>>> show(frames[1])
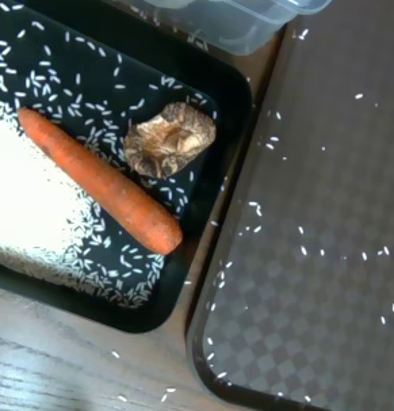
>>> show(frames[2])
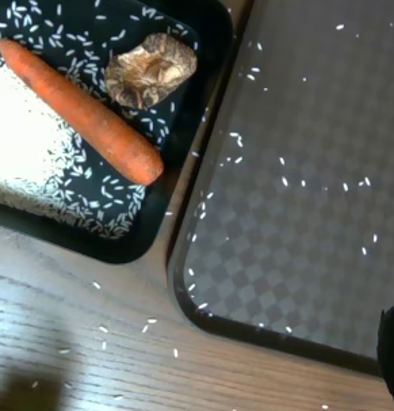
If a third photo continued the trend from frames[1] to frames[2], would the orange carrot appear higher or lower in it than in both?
Higher.
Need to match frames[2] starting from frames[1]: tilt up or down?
Down.
